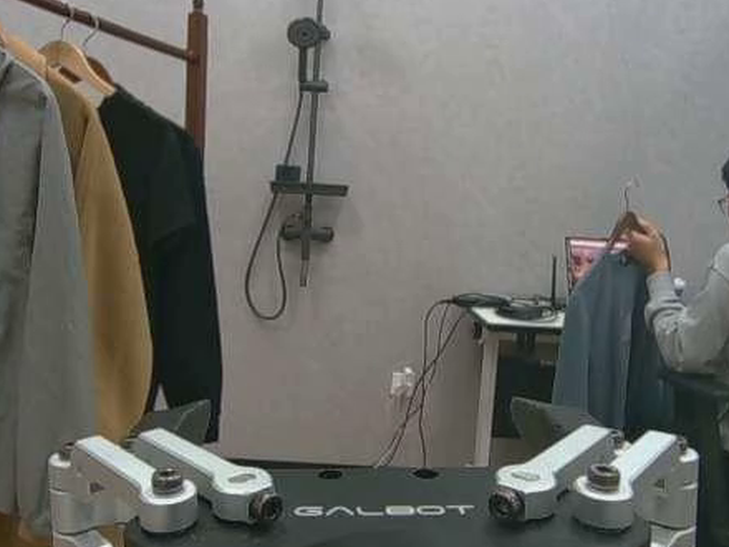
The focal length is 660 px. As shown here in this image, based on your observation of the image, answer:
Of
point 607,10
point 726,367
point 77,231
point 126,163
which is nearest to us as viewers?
point 77,231

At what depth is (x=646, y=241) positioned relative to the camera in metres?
1.663

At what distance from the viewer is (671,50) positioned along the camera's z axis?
7.696 ft

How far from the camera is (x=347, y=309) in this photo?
2405 mm

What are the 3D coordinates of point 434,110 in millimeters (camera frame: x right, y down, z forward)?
(249, -582, 2335)

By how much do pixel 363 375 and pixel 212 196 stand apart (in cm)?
86.0

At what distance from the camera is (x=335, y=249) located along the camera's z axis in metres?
2.377

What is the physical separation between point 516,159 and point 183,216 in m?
1.537

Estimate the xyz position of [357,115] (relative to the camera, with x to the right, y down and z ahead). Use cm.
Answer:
(-2.9, -56.5, 232.4)

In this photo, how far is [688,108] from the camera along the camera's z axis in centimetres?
237.4

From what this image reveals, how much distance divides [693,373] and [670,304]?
169 mm

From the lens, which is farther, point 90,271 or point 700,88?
point 700,88

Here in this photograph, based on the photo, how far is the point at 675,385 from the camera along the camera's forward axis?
153.6cm

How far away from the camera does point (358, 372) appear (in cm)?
243.6

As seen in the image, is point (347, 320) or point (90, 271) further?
point (347, 320)

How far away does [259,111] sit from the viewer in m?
2.306

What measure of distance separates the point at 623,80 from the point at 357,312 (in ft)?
4.142

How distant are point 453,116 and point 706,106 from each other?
90.7cm

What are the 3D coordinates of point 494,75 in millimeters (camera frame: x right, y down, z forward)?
(459, -703, 2329)

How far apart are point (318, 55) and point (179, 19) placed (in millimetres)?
510

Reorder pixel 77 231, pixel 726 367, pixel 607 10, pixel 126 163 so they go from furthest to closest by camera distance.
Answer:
pixel 607 10
pixel 726 367
pixel 126 163
pixel 77 231

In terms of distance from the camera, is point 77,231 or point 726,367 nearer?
point 77,231

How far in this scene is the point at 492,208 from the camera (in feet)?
7.829
